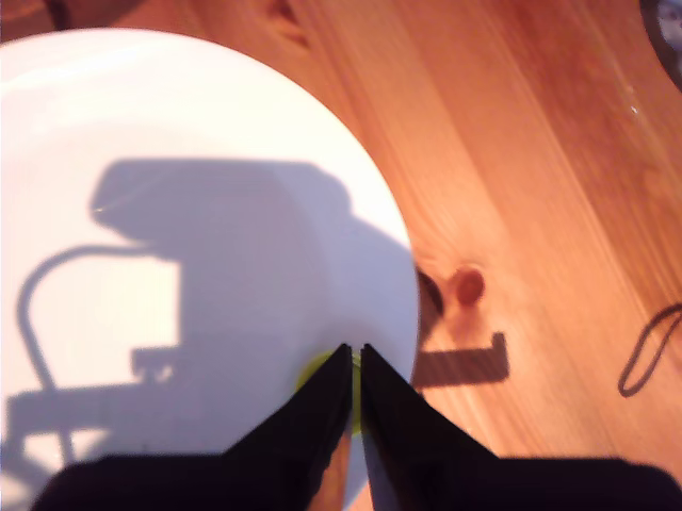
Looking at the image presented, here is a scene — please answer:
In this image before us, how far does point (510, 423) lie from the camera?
205 mm

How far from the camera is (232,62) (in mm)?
188

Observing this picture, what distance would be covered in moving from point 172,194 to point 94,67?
0.172 ft

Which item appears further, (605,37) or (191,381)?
(605,37)

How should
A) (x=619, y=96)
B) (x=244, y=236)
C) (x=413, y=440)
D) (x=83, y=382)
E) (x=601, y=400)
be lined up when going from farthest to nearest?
(x=619, y=96), (x=601, y=400), (x=244, y=236), (x=83, y=382), (x=413, y=440)

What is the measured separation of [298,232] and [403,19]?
11.6 cm

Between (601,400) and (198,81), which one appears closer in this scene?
(198,81)

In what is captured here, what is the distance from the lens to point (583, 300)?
0.734 feet

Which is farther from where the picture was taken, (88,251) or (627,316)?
(627,316)

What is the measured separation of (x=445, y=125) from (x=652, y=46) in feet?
0.436

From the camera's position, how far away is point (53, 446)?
0.160 meters

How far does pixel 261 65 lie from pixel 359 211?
0.226ft

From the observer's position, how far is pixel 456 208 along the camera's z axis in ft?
0.716

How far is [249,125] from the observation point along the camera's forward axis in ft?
0.629

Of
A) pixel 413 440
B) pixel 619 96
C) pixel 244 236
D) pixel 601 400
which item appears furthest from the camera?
pixel 619 96

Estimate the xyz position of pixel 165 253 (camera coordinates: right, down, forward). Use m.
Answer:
(-0.068, 0.000, 0.182)

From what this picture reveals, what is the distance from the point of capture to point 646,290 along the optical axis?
23.2cm

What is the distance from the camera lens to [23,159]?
0.175 meters

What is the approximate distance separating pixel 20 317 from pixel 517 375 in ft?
0.631

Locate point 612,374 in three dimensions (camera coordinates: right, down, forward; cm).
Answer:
(11.9, 5.4, 22.0)

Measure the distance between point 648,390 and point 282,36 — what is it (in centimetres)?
23.0

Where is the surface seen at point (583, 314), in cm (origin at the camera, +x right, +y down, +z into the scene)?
(10.8, 2.7, 22.2)

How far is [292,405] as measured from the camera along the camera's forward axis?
96 mm
